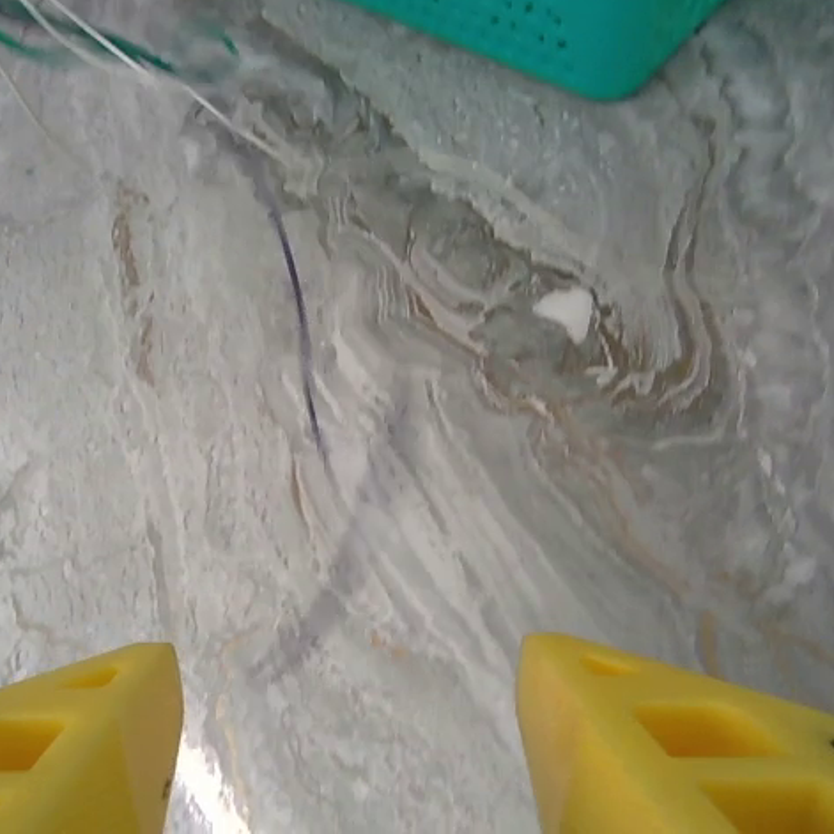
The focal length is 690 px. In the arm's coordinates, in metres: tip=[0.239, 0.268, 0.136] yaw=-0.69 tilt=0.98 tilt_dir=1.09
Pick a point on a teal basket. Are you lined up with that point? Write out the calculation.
Teal basket: at (595, 41)
Spot straight below the gripper: (473, 730)
Gap right in the image ≈ 0.072 m
Gap up in the image ≈ 0.216 m
Image right, in the arm's axes = (cos(yaw), sin(yaw)) = (cos(-0.69), sin(-0.69)) = (0.771, -0.637)
Image up, in the arm's axes = (-sin(yaw), cos(yaw)) = (0.637, 0.771)
Move = gap right × image right + gap up × image up = 0.072 × (0.771, -0.637) + 0.216 × (0.637, 0.771) = (0.193, 0.121) m
Goal = tip + move = (0.239, 0.268) + (0.193, 0.121) = (0.432, 0.389) m
Distance to move = √(0.193² + 0.121²) = 0.228 m
Lined up (within 0.02 m)? 0.228 ≥ 0.02, so no
